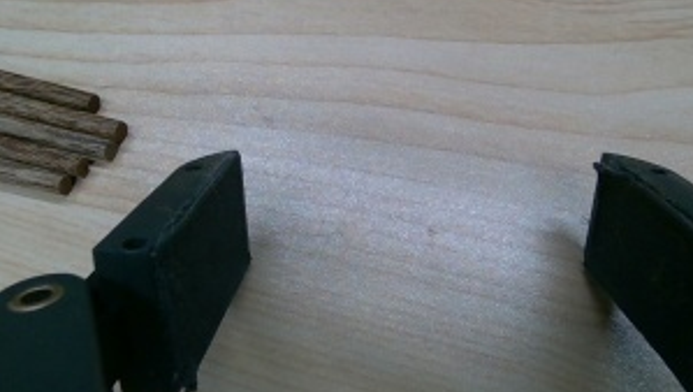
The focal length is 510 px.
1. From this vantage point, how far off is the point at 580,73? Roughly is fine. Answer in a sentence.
That's 5 inches.
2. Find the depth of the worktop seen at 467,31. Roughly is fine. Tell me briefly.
About 5 inches from the camera.
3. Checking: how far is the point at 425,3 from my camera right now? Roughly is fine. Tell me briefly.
Depth: 5 inches.
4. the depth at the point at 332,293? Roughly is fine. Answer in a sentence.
The point at 332,293 sits about 4 inches away.
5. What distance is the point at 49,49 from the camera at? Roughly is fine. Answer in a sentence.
That's 5 inches.
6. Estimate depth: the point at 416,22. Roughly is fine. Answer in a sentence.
It's roughly 5 inches from the lens.
